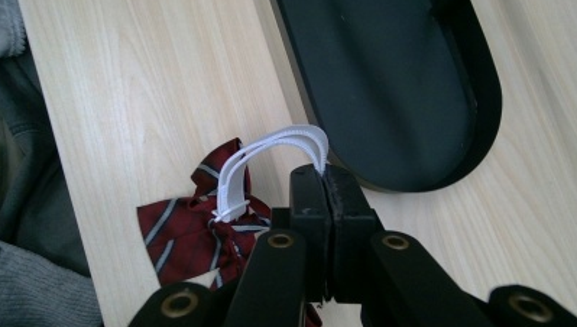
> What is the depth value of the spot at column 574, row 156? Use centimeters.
28.8 cm, roughly.
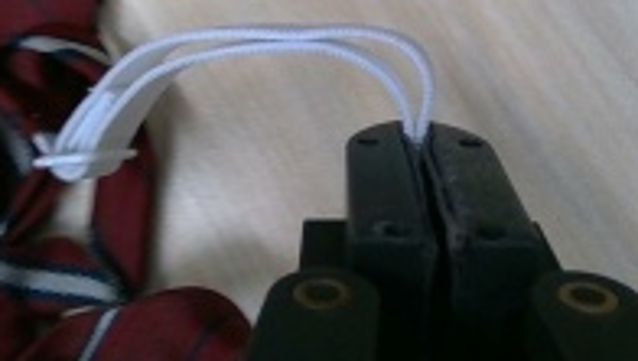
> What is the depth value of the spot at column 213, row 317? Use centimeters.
12.5 cm, roughly.
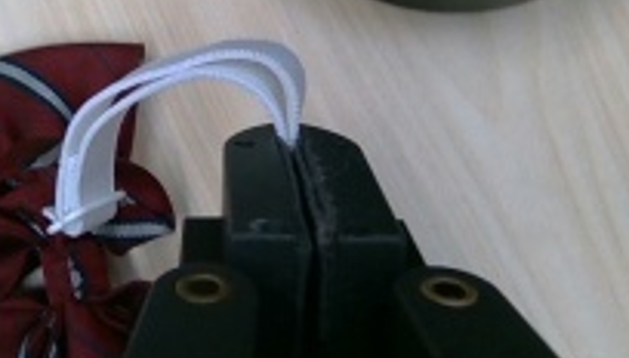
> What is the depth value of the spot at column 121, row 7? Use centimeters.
19.7 cm, roughly.
